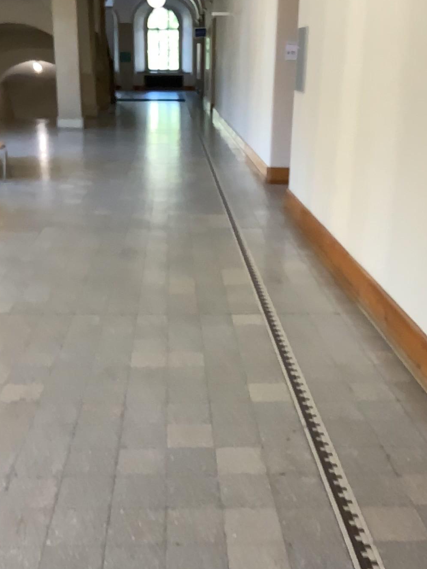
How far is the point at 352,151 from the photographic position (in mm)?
4827

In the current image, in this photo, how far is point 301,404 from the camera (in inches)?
128

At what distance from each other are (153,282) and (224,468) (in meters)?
2.35

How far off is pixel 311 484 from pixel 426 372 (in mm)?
1069

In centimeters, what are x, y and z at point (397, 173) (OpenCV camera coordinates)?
(103, -62, 391)

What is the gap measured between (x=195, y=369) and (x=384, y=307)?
4.16 ft

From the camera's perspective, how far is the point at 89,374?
3.47m

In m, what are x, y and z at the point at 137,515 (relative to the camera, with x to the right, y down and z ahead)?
(-0.27, 0.82, 2.41)

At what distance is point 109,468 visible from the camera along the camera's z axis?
270 cm

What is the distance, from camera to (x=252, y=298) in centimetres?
462

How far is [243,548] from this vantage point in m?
2.27

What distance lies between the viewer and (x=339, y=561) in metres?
2.22

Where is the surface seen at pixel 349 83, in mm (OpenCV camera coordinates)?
(963, -1424, 4931)

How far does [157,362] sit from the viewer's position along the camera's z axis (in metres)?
3.64

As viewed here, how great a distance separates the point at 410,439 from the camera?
296 cm
